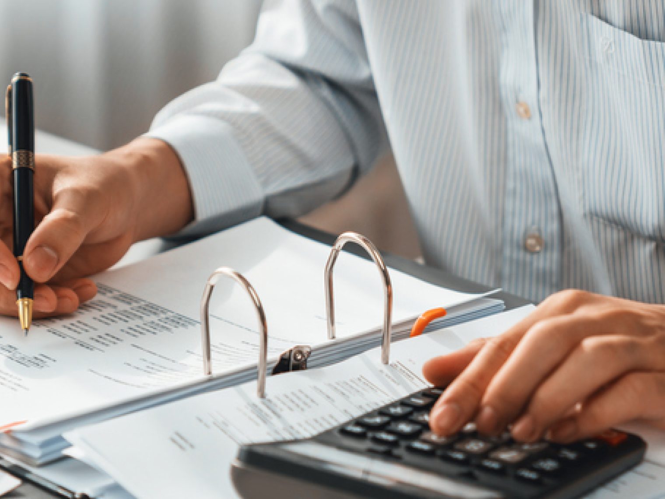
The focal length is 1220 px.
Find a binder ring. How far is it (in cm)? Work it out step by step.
Location: (258, 314)
Endpoints: (217, 269), (259, 397)
Apparent span = √((259 - 217)² + (397 - 269)²) = 135 px
True span ≈ 5.5 cm
Depth = focal length × true span / apparent span = 1220 × 5.5 / 135 = 49.7 cm
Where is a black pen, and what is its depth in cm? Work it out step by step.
Location: (21, 180)
Endpoints: (19, 72), (25, 334)
Apparent span = √((25 - 19)² + (334 - 72)²) = 262 px
True span ≈ 13.6 cm
Depth = focal length × true span / apparent span = 1220 × 13.6 / 262 = 63.3 cm
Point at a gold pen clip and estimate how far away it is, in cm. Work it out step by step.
Location: (8, 117)
Endpoints: (7, 85), (10, 157)
Apparent span = √((10 - 7)² + (157 - 85)²) = 72 px
True span ≈ 3.9 cm
Depth = focal length × true span / apparent span = 1220 × 3.9 / 72 = 66.1 cm
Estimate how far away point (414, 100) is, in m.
0.80
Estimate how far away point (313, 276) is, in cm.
64.2
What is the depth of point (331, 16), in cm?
83.0
